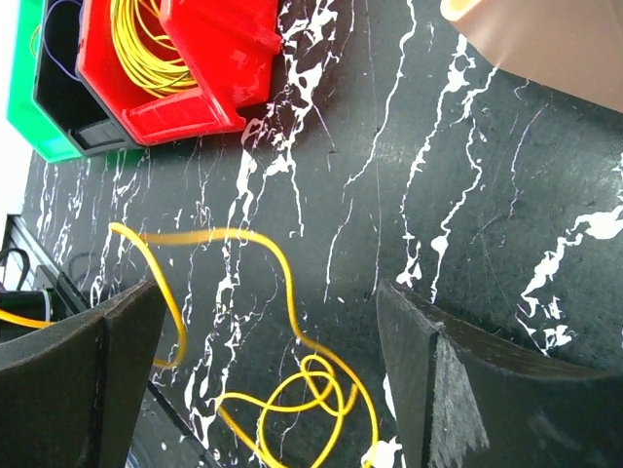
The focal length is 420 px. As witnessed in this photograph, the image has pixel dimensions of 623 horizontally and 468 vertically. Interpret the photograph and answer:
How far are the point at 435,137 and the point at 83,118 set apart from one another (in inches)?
13.22

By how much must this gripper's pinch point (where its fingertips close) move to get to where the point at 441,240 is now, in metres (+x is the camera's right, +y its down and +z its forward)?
(0.069, -0.017, 0.029)

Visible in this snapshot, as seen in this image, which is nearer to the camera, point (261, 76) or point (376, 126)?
point (376, 126)

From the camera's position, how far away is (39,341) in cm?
8.5

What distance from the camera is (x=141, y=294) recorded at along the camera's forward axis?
0.12 metres

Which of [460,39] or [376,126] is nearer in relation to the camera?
[460,39]

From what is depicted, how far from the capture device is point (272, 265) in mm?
246

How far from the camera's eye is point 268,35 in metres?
0.25

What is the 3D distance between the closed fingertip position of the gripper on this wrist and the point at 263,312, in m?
0.10

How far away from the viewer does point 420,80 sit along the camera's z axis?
192 mm

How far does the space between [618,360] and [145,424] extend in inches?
12.97

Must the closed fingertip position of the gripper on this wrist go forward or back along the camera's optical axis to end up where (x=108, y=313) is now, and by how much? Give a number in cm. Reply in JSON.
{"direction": "back", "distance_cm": 4.6}

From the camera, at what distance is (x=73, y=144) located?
0.38m

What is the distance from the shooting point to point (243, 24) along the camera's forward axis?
0.23 m

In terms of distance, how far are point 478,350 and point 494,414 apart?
1.8cm

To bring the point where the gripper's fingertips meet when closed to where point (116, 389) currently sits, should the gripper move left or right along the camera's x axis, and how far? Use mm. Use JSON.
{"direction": "left", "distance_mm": 34}

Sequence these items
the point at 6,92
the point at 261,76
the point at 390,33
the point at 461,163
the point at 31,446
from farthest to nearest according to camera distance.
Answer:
the point at 6,92, the point at 261,76, the point at 390,33, the point at 461,163, the point at 31,446

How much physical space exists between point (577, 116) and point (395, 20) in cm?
9.7

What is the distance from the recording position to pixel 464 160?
17.4cm

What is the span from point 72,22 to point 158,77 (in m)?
0.16

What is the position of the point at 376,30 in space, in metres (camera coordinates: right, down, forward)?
(0.032, -0.101, 0.211)

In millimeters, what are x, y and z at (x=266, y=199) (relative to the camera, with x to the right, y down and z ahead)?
(-28, -21, 255)

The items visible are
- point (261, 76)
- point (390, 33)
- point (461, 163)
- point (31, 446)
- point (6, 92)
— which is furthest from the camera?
point (6, 92)

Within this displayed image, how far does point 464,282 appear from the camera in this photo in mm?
169

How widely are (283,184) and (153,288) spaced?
12.7 centimetres

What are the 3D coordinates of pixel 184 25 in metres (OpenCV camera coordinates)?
(-0.063, -0.103, 0.205)

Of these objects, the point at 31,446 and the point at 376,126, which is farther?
the point at 376,126
